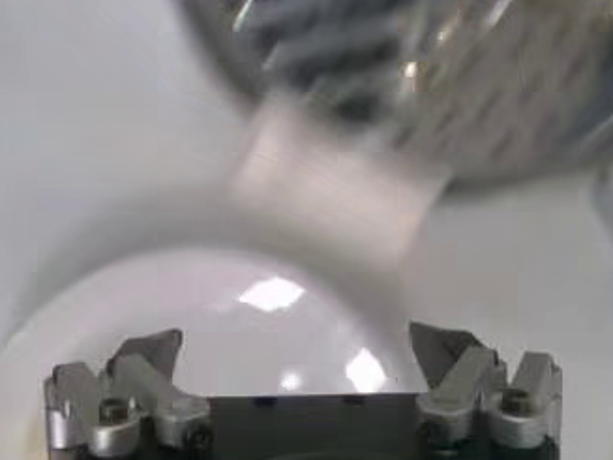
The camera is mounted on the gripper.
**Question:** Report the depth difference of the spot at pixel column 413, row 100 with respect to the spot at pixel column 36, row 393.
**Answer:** Around -103 millimetres.

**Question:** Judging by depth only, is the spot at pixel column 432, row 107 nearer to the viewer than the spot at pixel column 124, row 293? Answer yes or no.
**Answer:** Yes.

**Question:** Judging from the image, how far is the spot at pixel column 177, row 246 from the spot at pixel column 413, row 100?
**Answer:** Around 212 millimetres.

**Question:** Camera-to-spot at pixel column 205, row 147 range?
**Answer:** Around 450 millimetres.

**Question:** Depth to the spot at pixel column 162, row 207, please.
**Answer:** Around 447 millimetres.

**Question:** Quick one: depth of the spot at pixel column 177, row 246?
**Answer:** Around 448 millimetres.

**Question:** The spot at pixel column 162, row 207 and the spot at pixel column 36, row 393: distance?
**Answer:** Around 154 millimetres.

